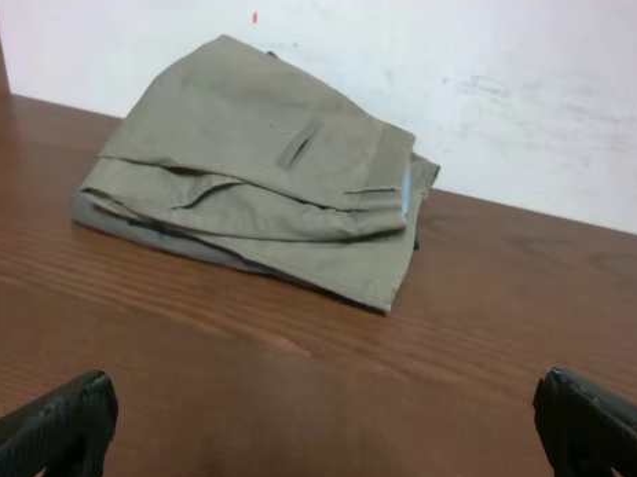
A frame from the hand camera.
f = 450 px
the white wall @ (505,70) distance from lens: 20.1 in
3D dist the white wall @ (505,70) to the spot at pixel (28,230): 20.5 in
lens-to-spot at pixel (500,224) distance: 21.8 in
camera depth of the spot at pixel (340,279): 14.5 in
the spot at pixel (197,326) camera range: 13.0 in
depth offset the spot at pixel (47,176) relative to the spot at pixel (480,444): 7.4 in
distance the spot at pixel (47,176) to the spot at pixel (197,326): 10.8 in
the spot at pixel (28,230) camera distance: 15.4 in
